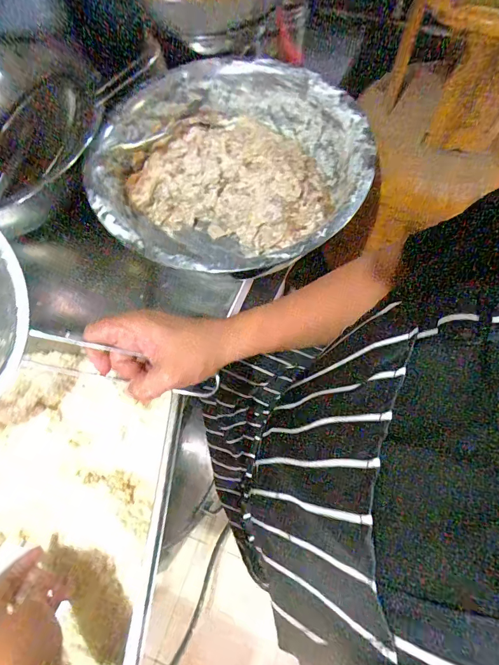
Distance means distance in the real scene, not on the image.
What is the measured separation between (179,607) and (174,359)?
1.071 m

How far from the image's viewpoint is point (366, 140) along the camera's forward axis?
1.484 feet

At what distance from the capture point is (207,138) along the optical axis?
20.18 inches

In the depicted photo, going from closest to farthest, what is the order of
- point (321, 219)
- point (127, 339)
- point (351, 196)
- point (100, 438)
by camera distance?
point (127, 339)
point (100, 438)
point (351, 196)
point (321, 219)

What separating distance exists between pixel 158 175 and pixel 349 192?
10.60 inches

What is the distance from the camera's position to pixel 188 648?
1.014m

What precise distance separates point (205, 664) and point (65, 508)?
0.971m

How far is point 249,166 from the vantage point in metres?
0.508

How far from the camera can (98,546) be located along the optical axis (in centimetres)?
35.4

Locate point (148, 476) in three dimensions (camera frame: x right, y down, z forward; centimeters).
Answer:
(-10.6, 15.1, 38.7)

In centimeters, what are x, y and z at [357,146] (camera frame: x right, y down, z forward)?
(13.3, -23.0, 45.7)

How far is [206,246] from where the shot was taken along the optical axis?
1.768ft

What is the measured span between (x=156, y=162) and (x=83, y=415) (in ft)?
1.170

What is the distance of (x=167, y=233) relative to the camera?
54.3 cm

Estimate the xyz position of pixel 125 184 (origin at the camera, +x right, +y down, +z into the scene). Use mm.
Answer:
(-172, -206, 513)

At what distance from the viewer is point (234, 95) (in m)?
0.554

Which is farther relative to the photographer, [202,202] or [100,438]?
[202,202]

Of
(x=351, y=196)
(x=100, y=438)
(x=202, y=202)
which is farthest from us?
(x=202, y=202)

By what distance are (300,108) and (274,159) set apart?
108 mm

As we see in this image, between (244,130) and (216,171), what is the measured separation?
0.233 ft

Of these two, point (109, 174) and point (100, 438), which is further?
point (109, 174)

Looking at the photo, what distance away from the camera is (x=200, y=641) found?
102.9 cm

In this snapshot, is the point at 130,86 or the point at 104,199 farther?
the point at 130,86
